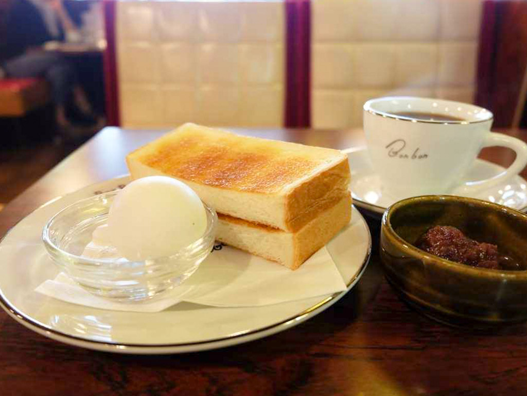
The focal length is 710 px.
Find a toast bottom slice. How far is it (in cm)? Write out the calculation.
Pixel: (282, 239)
Edge pixels: (218, 240), (349, 221)
Span in the image = √((349 − 218)² + (240 − 221)²) = 132 px
Real span ≈ 7.0 cm
Depth = focal length × real span / span in the image = 710 × 7.0 / 132 = 37.7 cm
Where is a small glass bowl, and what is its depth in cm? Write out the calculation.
Pixel: (121, 270)
Edge pixels: (42, 238), (194, 270)
Span in the image = √((194 − 42)² + (270 − 238)²) = 155 px
Real span ≈ 7.2 cm
Depth = focal length × real span / span in the image = 710 × 7.2 / 155 = 33.0 cm
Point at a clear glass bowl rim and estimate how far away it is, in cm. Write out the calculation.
Pixel: (113, 261)
Edge pixels: (42, 237), (213, 236)
Span in the image = √((213 − 42)² + (237 − 236)²) = 171 px
Real span ≈ 8.1 cm
Depth = focal length × real span / span in the image = 710 × 8.1 / 171 = 33.6 cm
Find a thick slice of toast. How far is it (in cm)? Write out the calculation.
Pixel: (248, 174)
Edge pixels: (129, 153), (346, 193)
Span in the image = √((346 − 129)² + (193 − 153)²) = 221 px
Real span ≈ 12.3 cm
Depth = focal length × real span / span in the image = 710 × 12.3 / 221 = 39.5 cm
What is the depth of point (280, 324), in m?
0.31
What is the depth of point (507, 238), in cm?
35.0
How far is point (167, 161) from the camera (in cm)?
42.5
